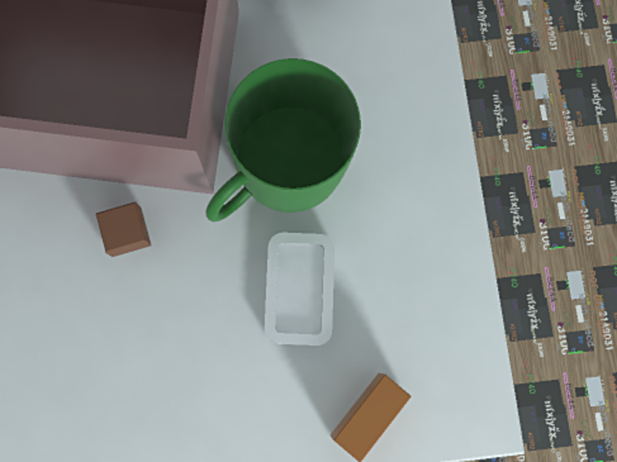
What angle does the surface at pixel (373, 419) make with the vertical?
90°
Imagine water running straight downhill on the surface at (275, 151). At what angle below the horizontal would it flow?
0°
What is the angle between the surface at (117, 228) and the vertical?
90°
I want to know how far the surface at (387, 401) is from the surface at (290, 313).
10.8 centimetres
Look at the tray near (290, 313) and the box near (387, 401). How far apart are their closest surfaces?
4.9 centimetres
